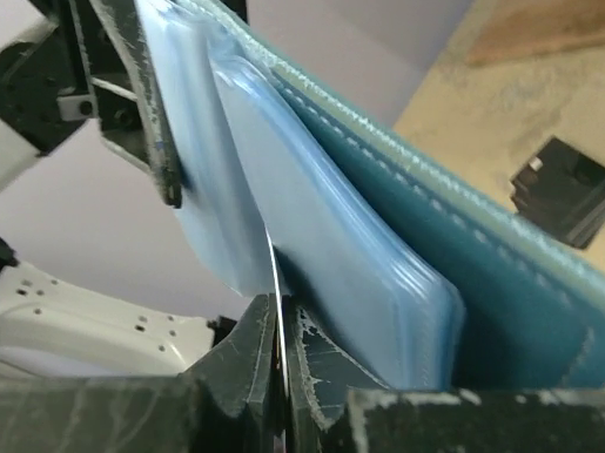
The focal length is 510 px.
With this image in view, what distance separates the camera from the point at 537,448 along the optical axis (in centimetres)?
3.1

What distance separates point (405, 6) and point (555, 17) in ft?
0.86

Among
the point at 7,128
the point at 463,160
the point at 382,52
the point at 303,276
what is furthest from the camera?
the point at 382,52

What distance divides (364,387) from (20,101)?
0.28 meters

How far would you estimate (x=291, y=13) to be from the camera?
0.71m

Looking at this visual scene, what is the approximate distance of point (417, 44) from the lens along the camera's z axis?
0.77m

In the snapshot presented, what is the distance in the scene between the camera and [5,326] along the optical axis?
41.3 centimetres

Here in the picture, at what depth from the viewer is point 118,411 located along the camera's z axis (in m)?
0.03

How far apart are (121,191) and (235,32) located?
2.156 ft

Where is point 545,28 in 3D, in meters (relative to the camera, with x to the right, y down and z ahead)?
(0.257, -0.210, 0.541)

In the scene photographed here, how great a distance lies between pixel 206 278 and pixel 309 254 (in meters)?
0.69

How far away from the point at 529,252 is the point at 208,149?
7.7 cm

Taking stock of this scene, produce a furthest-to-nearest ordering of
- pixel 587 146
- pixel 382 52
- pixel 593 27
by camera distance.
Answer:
1. pixel 382 52
2. pixel 593 27
3. pixel 587 146

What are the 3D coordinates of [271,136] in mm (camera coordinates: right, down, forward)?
(-6, -17, 97)

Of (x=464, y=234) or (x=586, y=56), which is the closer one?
(x=464, y=234)

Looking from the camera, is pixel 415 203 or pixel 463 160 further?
pixel 463 160

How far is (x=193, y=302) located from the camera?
0.79 m

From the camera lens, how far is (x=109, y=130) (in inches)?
7.72

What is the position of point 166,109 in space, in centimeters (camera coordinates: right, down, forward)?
(-3.6, -3.1, 13.4)

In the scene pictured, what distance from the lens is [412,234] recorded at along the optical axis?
91 millimetres

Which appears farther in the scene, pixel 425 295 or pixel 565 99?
pixel 565 99

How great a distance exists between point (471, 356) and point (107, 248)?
70.8cm

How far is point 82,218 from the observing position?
2.320ft
